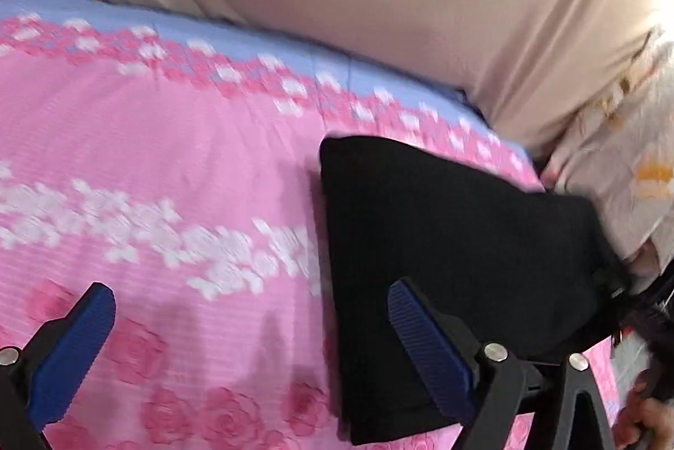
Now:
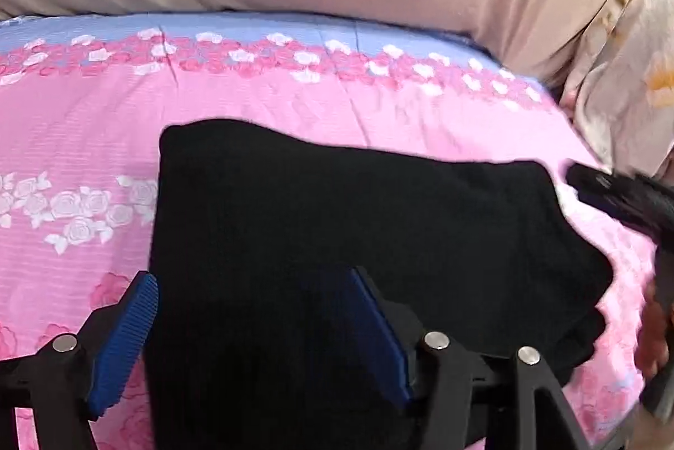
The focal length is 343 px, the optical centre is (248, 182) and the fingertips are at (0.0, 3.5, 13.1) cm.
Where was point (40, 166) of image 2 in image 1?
[4, 152]
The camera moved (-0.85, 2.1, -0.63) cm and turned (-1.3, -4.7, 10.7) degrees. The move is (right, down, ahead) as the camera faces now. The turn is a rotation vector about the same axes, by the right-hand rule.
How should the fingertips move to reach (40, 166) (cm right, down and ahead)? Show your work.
In image 1: (4, 152)
Lens distortion: too large to triangulate
Depth ≈ 26.6 cm
Right of the camera ≈ -18.7 cm
Down from the camera ≈ -1.5 cm
From the fingertips = (right, down, depth) − fingertips = (-18.7, -1.5, 26.6) − (0.0, 3.5, 13.1) = (-18.7, -5.0, 13.5) cm
Between the fingers? no
